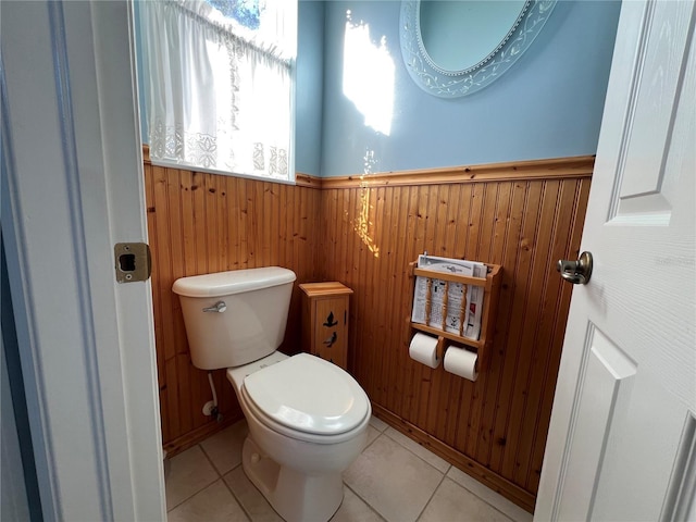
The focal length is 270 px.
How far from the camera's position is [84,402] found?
0.35 m

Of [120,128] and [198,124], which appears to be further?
[198,124]

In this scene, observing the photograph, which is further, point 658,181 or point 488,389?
point 488,389

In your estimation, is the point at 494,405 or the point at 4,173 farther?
the point at 494,405

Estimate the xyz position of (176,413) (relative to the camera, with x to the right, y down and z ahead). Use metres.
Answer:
(-0.77, 0.68, 1.23)

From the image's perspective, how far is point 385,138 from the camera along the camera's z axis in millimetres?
1282

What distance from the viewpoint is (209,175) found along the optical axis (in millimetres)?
1158

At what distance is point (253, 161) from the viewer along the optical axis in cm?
128

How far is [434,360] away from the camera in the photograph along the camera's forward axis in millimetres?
1115

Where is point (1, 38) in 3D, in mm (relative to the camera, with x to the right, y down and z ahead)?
(-341, -219, 270)

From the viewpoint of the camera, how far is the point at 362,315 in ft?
4.88

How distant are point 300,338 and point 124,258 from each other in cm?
132

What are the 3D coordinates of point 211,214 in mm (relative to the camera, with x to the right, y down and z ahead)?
(-591, -200, 1190)

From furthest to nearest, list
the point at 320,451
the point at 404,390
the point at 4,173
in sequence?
the point at 404,390 → the point at 320,451 → the point at 4,173

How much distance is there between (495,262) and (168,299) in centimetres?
130

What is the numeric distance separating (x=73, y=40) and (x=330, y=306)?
1217mm

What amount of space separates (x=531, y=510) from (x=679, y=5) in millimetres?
1477

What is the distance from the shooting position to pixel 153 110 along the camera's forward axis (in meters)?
1.01

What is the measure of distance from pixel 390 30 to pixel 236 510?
205 centimetres

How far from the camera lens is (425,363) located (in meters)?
1.14

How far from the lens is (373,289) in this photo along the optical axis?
142cm

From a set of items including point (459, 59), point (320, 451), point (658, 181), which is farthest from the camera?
point (459, 59)

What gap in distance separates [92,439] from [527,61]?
1402mm
